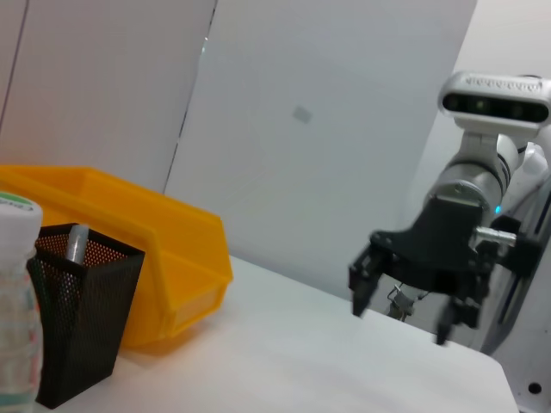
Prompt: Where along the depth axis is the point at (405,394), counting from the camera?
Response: Measured from the camera, the point at (405,394) is 571 mm away.

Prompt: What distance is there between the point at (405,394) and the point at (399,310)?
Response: The distance from the point at (405,394) to the point at (399,310) is 1688 mm.

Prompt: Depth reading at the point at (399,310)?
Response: From where the picture was taken, the point at (399,310) is about 2198 mm away.

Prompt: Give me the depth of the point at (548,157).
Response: The camera is separated from the point at (548,157) by 1848 mm.

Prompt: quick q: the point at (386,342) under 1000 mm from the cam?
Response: yes

